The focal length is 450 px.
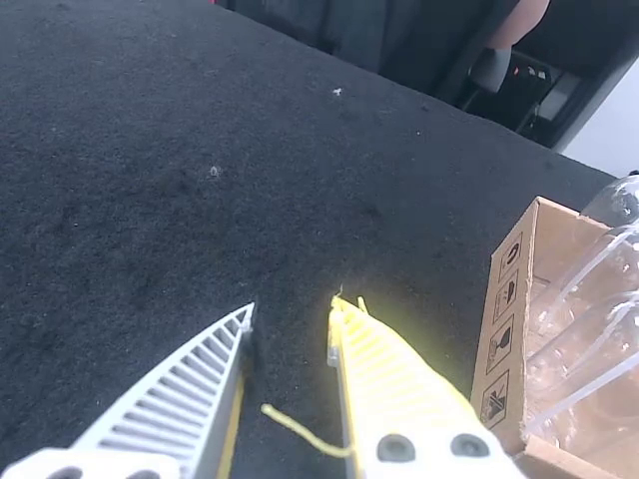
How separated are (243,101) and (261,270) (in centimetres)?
17.6

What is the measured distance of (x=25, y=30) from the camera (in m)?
0.379

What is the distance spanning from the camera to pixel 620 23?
4.553 feet

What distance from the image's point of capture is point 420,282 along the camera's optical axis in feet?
0.906

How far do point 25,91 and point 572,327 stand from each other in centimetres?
38.4

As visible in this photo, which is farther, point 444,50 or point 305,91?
point 444,50

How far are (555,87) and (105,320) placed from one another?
1.892 metres

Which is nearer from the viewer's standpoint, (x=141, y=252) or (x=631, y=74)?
(x=141, y=252)

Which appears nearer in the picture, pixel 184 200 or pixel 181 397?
pixel 181 397

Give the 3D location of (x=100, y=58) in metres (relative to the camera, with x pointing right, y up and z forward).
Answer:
(-0.171, 0.144, 0.375)

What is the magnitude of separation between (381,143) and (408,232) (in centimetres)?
9.8

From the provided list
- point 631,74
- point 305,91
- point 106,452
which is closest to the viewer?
point 106,452

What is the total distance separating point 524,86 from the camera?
1653 millimetres

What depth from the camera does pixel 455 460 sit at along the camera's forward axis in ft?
0.241

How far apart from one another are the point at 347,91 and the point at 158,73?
165 mm

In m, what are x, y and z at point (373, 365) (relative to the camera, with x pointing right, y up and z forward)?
(0.015, -0.030, 0.102)

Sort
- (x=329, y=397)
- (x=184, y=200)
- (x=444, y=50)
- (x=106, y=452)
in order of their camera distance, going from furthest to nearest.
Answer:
(x=444, y=50) > (x=184, y=200) > (x=329, y=397) > (x=106, y=452)

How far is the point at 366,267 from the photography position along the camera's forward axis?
0.901 feet

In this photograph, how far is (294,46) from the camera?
0.459 meters

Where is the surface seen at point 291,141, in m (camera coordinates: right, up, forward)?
(-0.013, 0.070, 0.347)

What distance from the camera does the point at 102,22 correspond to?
0.416 m

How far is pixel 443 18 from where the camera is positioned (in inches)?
23.65

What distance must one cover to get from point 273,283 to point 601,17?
1.635 metres
